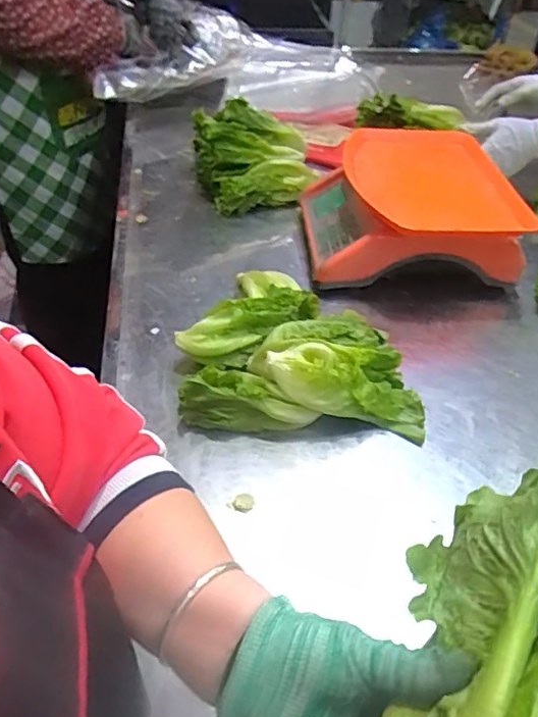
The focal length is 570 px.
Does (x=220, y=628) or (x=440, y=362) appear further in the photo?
(x=440, y=362)

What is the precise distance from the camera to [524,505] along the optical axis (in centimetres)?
29.4

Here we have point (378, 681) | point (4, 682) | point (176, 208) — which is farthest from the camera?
point (176, 208)

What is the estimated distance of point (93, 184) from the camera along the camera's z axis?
132.7 cm

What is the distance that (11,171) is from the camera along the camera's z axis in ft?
3.830

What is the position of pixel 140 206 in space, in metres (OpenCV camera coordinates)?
(-0.212, -0.251, 0.957)

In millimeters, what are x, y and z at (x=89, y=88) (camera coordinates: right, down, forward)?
(-360, -542, 1169)

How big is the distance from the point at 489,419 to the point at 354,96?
3.160 ft

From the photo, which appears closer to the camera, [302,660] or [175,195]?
[302,660]

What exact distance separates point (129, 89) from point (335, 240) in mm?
633

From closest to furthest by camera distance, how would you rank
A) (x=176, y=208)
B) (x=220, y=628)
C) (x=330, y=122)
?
(x=220, y=628) → (x=176, y=208) → (x=330, y=122)

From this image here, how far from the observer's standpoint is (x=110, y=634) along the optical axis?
291mm

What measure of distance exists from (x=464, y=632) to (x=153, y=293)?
622mm

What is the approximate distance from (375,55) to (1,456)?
1637 mm

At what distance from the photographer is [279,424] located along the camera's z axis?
1.987 feet

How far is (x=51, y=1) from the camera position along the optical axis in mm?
971

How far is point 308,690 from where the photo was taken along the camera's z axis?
270 mm

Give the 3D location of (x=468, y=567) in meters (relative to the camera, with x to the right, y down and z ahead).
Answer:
(0.106, 0.111, 0.297)

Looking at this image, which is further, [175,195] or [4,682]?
[175,195]

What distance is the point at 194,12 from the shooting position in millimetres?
1158

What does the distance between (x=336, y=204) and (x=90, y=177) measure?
695 millimetres

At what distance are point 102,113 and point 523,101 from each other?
2.768 ft

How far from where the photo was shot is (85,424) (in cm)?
33.4
